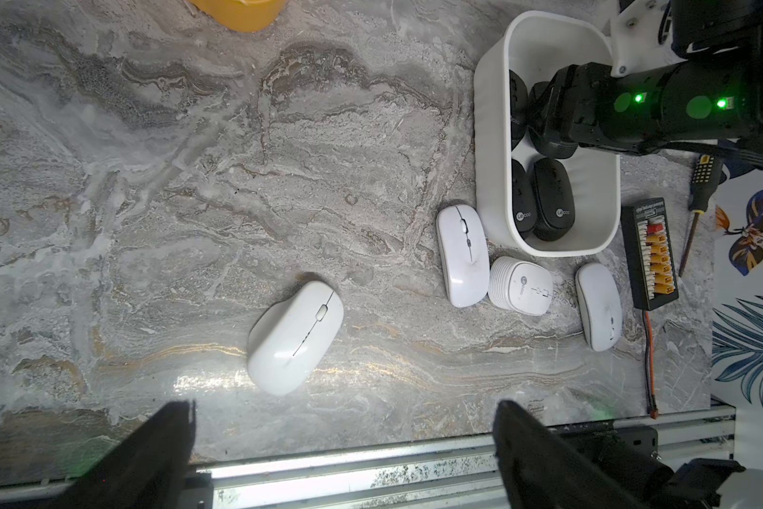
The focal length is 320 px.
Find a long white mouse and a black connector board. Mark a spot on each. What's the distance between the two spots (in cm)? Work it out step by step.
Long white mouse: pixel (597, 291), depth ≈ 42.6 cm
Black connector board: pixel (645, 225), depth ≈ 45.8 cm
Difference across the image ≈ 12.6 cm
Depth difference = 45.8 − 42.6 = 3.2 cm
Total distance = √(difference across the image² + depth difference²) = √(12.6² + 3.2²) = 13.0 cm
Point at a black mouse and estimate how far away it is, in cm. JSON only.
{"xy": [553, 191], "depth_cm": 39.7}
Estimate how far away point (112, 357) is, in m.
0.280
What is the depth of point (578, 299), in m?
0.437
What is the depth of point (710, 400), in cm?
52.3
